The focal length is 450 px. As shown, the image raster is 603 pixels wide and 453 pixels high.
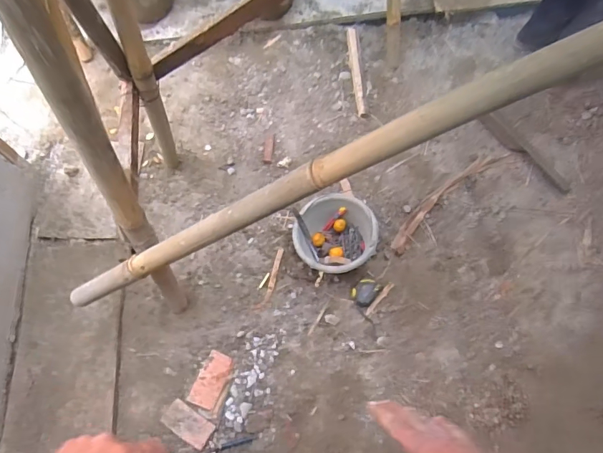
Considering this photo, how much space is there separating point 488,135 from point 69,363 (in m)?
1.583

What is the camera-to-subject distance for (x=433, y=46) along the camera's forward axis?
1837 mm

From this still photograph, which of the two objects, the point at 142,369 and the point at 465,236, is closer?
the point at 142,369

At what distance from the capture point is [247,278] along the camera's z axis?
148.4 centimetres

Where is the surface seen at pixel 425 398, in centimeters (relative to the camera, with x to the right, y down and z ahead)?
(36.4, 50.3, 131.4)

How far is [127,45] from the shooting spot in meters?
1.122

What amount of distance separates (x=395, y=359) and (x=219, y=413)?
1.786 feet

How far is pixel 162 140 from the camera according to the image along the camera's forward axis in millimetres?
1505

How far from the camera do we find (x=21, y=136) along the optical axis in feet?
5.550

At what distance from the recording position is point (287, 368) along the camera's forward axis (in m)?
1.380

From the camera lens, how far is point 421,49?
1.837 m

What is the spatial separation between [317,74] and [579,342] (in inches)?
51.68

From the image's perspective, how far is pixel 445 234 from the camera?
151.5 centimetres

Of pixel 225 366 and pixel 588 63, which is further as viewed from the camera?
pixel 225 366

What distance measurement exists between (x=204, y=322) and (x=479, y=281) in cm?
88.9

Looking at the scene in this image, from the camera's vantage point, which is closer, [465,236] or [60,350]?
[60,350]

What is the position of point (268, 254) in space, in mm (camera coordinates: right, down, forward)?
(-110, 93, 1511)

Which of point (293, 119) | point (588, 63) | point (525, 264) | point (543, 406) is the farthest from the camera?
point (293, 119)

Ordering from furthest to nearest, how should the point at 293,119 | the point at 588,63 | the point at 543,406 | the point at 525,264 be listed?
the point at 293,119 → the point at 525,264 → the point at 543,406 → the point at 588,63

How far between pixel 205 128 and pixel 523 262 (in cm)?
121.6

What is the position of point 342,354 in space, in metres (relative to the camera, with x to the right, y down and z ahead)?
(0.124, 0.386, 1.356)

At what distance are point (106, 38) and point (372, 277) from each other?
99.7 centimetres

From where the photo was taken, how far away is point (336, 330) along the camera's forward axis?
4.506 feet
